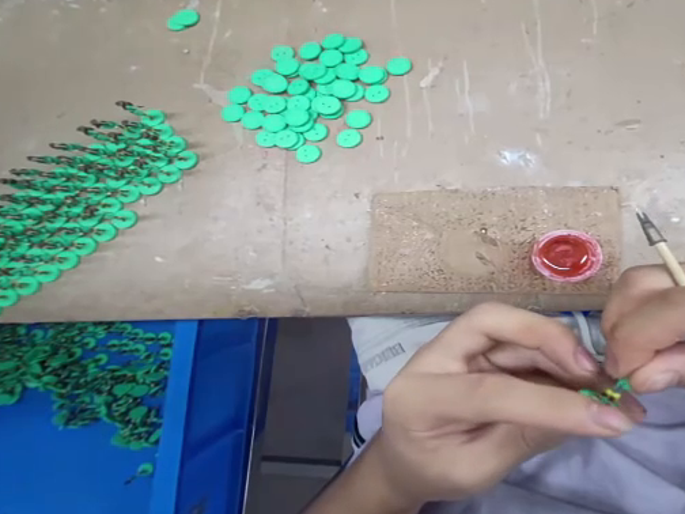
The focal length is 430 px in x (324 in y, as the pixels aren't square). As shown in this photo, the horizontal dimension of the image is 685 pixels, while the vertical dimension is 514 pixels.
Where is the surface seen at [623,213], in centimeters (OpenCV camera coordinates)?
(17.2, -3.2, 23.4)

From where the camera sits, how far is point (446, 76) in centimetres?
27.4

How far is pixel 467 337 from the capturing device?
17.8 cm

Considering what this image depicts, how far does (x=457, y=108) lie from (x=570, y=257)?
0.501ft

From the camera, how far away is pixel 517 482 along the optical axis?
315 mm

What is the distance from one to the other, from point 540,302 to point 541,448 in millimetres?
119

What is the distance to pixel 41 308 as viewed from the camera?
0.401 meters

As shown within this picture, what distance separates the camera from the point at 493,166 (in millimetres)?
263

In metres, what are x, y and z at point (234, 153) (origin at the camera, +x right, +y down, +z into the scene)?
(-0.076, -0.100, 0.336)

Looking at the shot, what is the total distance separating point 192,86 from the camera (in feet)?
1.139

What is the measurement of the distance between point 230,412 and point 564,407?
49.2 cm

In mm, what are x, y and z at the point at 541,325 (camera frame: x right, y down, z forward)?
(74, 35, 159)

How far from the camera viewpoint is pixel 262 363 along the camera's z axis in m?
0.607

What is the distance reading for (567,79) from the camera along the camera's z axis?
24.1 cm

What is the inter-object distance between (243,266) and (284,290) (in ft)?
0.122

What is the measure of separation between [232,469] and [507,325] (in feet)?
1.724

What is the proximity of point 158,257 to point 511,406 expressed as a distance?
287 millimetres

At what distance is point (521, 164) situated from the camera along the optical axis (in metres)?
0.257
